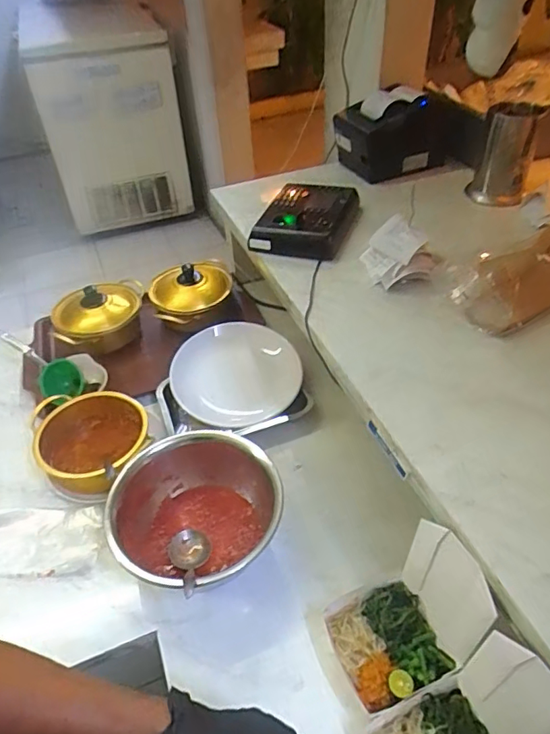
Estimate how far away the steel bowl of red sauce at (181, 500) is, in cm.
73.5
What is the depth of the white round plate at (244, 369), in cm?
92.1
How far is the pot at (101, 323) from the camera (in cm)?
108.4
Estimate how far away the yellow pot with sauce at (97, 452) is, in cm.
84.6
